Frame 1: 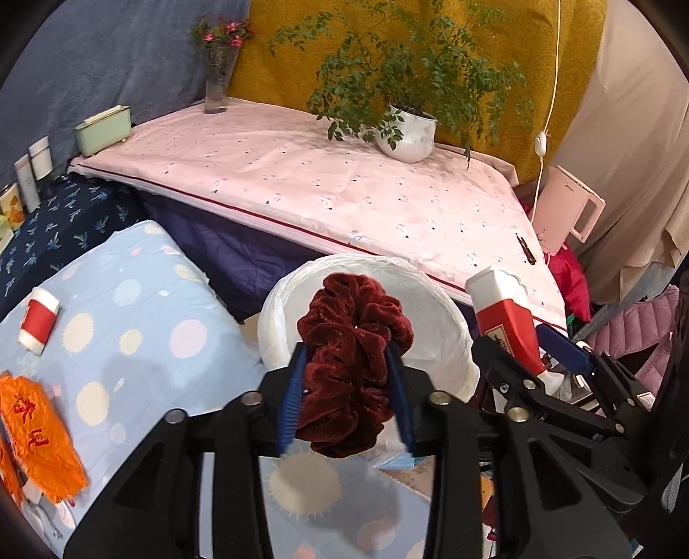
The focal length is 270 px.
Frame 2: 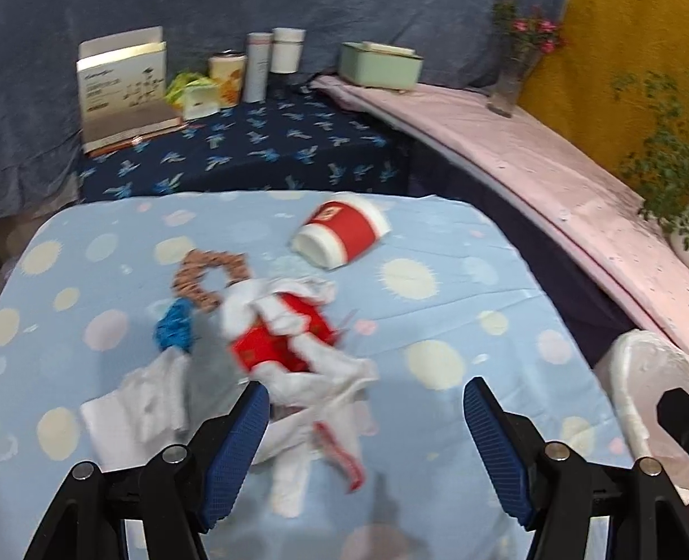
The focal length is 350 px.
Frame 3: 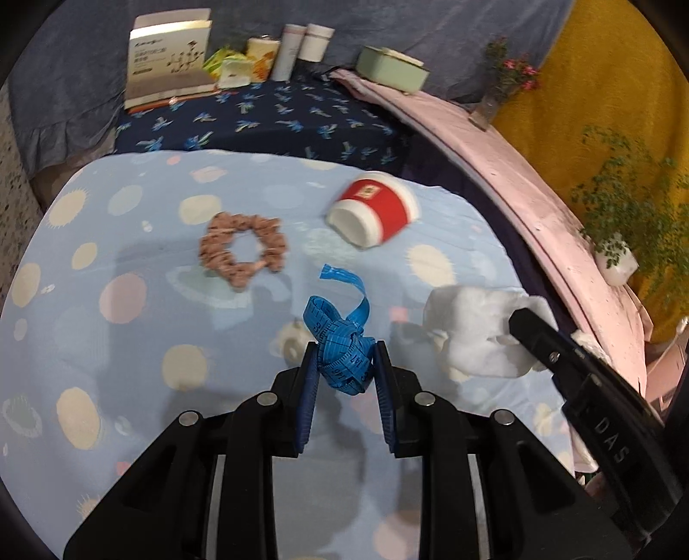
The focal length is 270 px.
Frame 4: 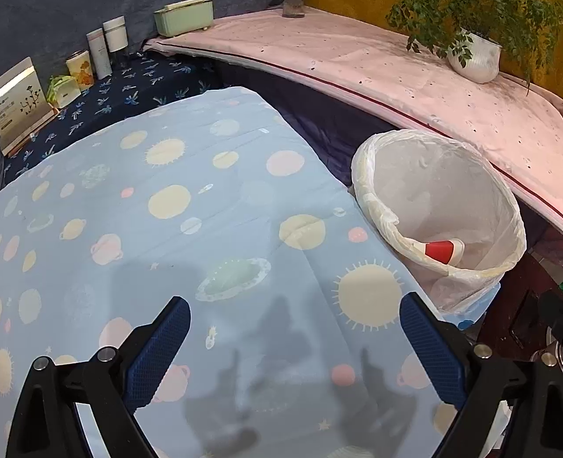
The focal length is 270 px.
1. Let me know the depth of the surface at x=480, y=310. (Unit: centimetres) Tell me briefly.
It's about 28.1 cm away.
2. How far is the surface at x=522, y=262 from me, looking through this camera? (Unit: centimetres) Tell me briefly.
Its depth is about 48.6 cm.
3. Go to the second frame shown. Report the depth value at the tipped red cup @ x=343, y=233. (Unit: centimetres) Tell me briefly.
34.5 cm or so.
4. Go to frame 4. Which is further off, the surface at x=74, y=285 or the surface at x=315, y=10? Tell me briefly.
I'd go with the surface at x=315, y=10.
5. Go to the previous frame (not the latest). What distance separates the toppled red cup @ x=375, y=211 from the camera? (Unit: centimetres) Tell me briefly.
It's 24.7 cm away.
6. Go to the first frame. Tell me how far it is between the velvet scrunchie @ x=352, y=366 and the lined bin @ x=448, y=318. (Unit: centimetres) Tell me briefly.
About 26.7 cm.
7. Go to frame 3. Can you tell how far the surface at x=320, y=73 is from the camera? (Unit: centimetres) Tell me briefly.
Close to 67.0 cm.
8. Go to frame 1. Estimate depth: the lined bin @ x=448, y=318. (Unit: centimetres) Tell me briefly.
Approximately 33.7 cm.
